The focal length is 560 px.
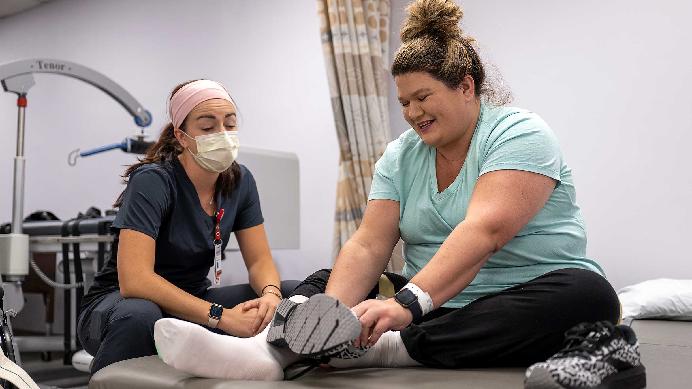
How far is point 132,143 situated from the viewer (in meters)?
2.90

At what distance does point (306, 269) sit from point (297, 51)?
4.61 ft

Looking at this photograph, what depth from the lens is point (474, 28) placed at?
9.70 feet

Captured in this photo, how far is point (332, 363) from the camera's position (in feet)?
3.64

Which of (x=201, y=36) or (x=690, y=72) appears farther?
(x=201, y=36)

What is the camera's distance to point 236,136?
5.72 feet

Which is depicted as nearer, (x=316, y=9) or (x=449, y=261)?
(x=449, y=261)

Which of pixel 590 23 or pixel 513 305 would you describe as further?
pixel 590 23

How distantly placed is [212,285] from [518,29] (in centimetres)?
205

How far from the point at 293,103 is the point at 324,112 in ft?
0.84

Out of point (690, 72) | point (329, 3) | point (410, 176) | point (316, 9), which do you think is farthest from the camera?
point (316, 9)

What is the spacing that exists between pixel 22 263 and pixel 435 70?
2.07 m

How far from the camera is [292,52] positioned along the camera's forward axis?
11.8 ft

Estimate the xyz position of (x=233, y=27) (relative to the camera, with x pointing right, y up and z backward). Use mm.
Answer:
(-789, 1170, -3887)

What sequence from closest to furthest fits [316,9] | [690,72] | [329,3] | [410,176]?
[410,176] < [690,72] < [329,3] < [316,9]

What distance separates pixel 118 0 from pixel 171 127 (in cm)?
331

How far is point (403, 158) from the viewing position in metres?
1.46

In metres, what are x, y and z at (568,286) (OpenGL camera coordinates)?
(0.42, -0.17, -1.05)

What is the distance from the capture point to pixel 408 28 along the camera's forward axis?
1405 mm

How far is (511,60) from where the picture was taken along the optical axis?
2.84m

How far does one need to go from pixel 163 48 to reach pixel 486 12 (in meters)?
2.51

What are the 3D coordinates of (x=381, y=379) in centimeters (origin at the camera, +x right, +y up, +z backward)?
(6, -33, -99)

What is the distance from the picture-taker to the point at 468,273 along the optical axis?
109 cm
